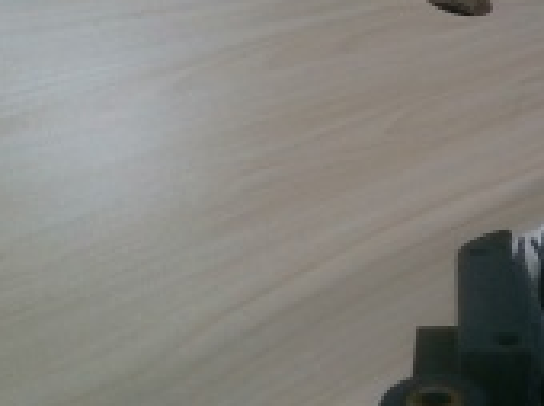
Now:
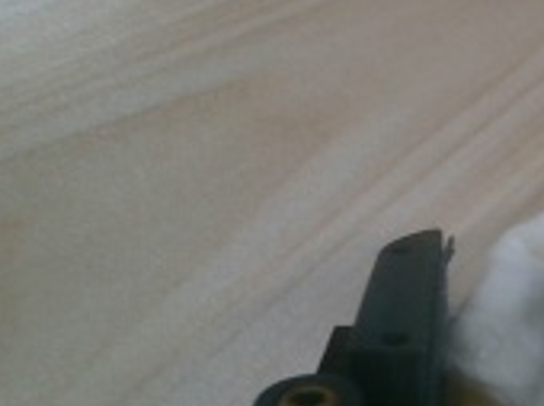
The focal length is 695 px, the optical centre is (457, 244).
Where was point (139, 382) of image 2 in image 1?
out of view
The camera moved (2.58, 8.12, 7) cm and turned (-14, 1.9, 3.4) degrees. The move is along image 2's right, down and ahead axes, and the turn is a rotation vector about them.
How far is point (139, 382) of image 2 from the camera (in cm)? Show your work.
In image 1: out of view, so can't triangulate
Estimated depth ~ 9.7 cm
